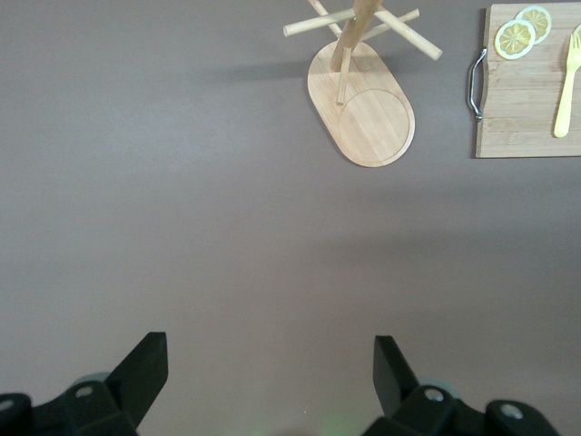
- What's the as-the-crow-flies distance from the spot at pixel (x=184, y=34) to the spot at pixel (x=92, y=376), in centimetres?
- About 65.2 cm.
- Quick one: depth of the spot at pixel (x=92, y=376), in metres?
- The camera is 0.678 m from the spot at pixel (x=92, y=376).
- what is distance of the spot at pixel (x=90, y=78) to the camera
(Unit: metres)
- Its depth is about 0.579 m.
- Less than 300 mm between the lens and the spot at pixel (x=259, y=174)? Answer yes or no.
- No.
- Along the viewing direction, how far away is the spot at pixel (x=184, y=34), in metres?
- Estimated at 0.568 m.
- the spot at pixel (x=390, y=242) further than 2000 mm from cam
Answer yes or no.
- No.
